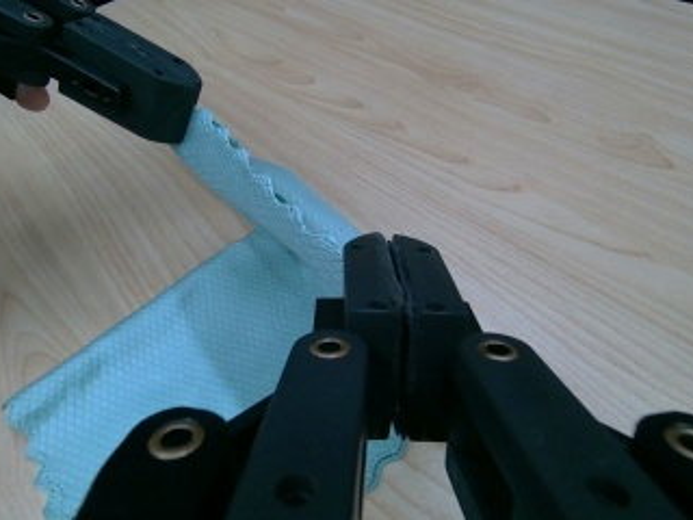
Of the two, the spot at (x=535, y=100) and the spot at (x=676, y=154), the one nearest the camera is the spot at (x=676, y=154).
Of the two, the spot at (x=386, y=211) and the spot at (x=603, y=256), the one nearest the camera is the spot at (x=603, y=256).
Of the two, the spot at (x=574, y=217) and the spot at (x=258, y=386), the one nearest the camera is the spot at (x=258, y=386).
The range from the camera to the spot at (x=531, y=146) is 26 centimetres.
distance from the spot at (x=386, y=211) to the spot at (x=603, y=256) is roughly 10 centimetres
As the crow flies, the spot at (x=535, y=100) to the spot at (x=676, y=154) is 8 centimetres.
